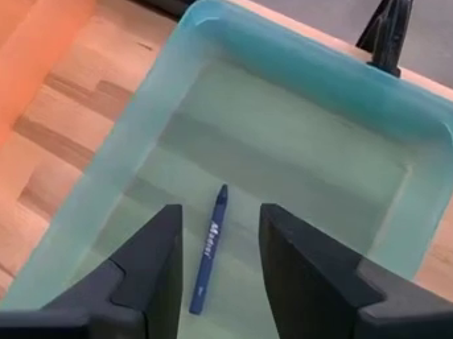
The left/right displacement of the teal-green bin near 415,193 relative to the tool tip is 6 inches right.
In image space, the end effector points at the dark blue crayon near 206,248 after moving down.
The forward distance from the fingertips along the approach axis to the dark blue crayon near 206,248 is 6 inches.
